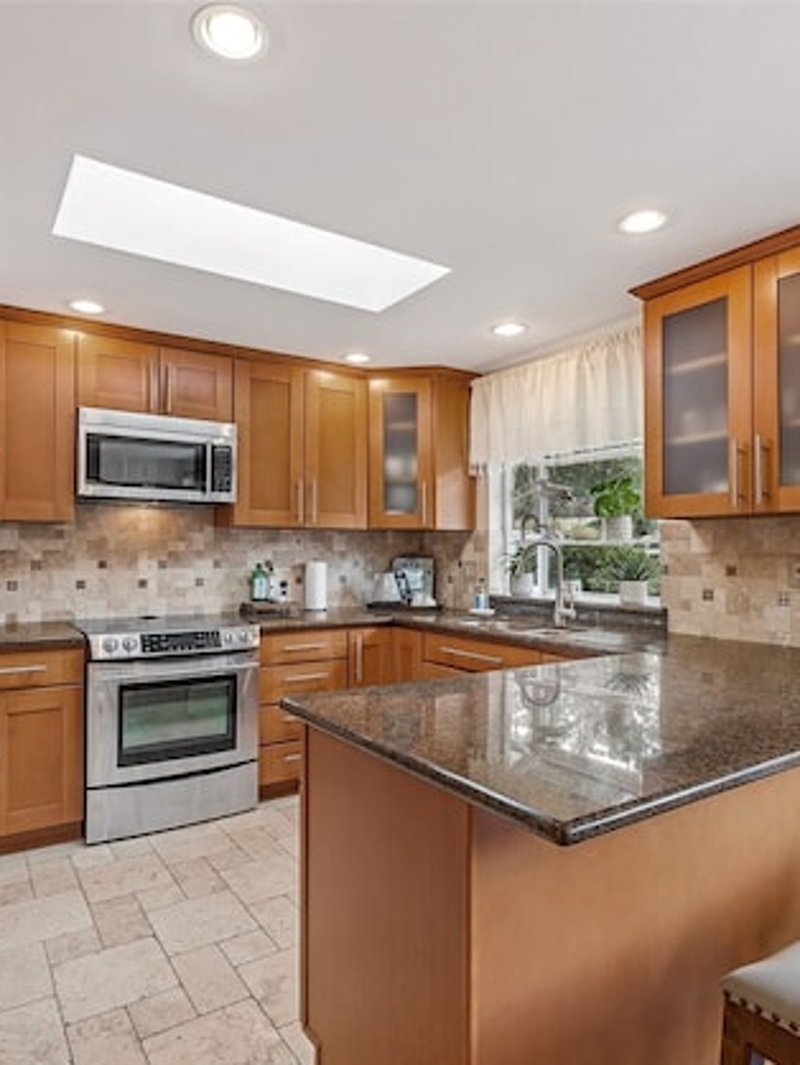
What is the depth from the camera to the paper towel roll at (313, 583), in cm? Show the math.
Edge pixels: (315, 560), (315, 611)
True span across the view: about 31.4 cm
Apparent span = 611 - 560 = 51 px
Focal length: about 700 px
Distance = focal length * true span / apparent span = 700 * 31.4 / 51 = 431.0 cm
